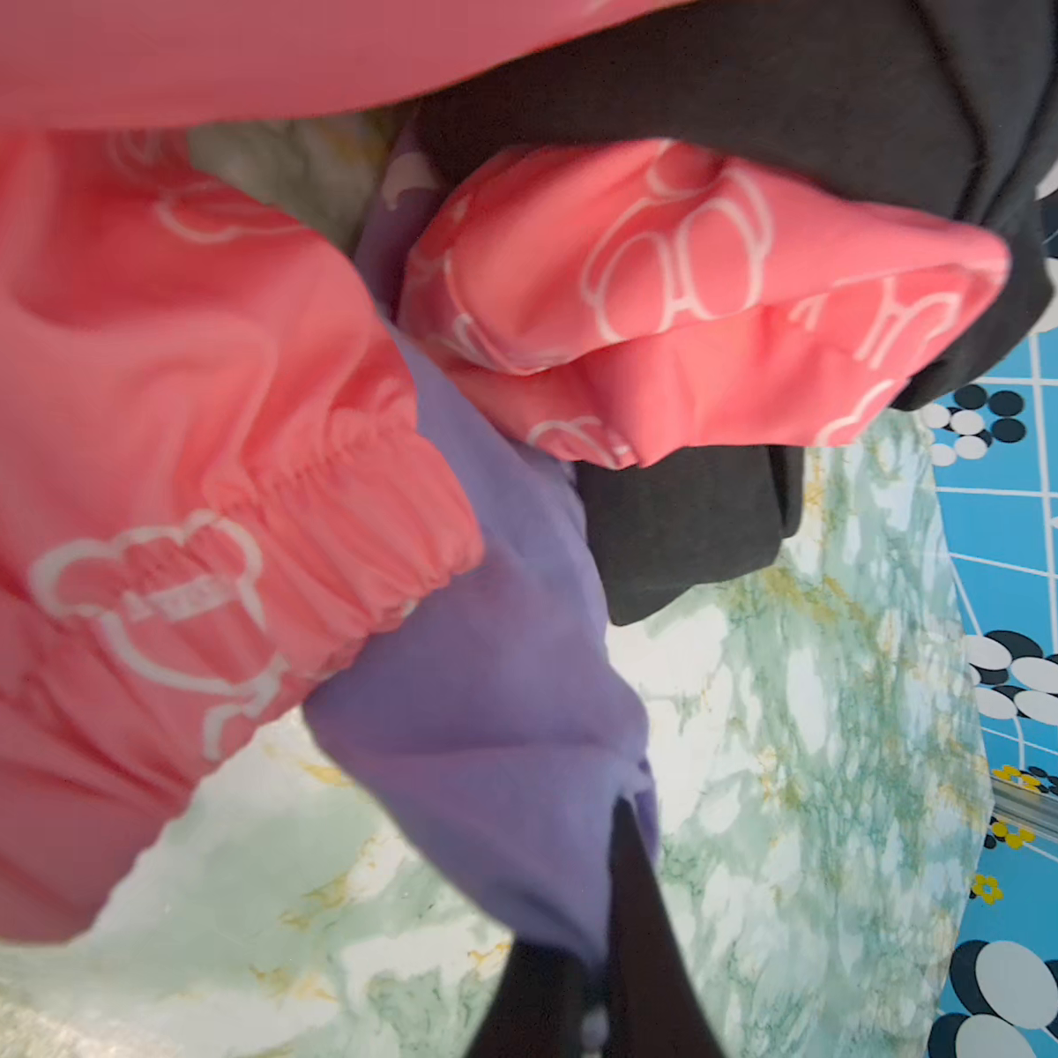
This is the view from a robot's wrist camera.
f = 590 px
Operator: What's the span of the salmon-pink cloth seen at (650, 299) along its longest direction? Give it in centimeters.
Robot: 11.7 centimeters.
